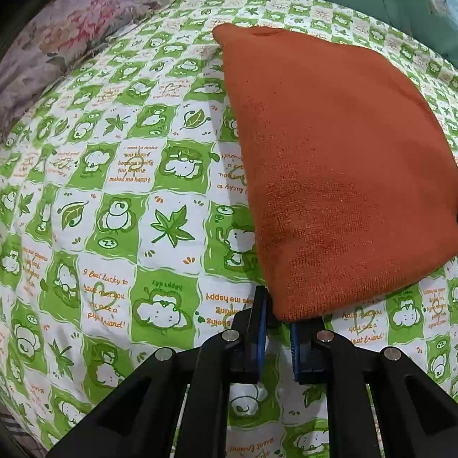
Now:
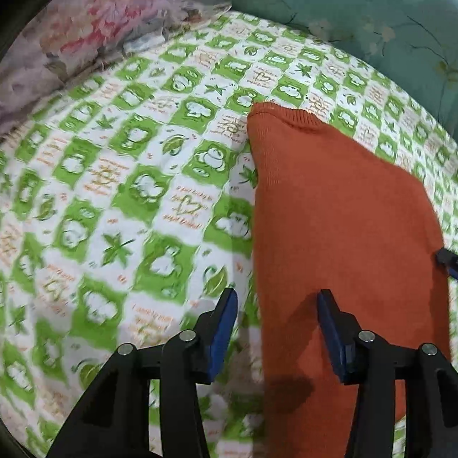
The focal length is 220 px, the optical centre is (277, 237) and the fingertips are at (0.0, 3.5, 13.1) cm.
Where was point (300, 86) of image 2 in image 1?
[250, 20]
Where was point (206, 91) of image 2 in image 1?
[177, 39]
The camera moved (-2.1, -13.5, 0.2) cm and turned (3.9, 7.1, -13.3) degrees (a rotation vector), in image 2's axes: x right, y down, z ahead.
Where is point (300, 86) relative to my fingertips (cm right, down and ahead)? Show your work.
Same point in image 1: (250, 20)
Lens distortion: too large to triangulate
Depth by eye ≈ 23.4 cm
Right of the camera ≈ 3.0 cm
Down from the camera ≈ -19.4 cm
Offset = (right, down, depth) - fingertips = (3.0, -19.4, 23.4) - (0.0, 3.5, 13.1) = (3.0, -22.9, 10.3) cm
Between the fingers? no
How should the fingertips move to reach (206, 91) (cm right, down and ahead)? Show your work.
Same point in image 1: (177, 39)
Lens distortion: too large to triangulate
Depth by eye ≈ 19.3 cm
Right of the camera ≈ -7.7 cm
Down from the camera ≈ -16.0 cm
Offset = (right, down, depth) - fingertips = (-7.7, -16.0, 19.3) - (0.0, 3.5, 13.1) = (-7.7, -19.5, 6.2) cm
Between the fingers? no
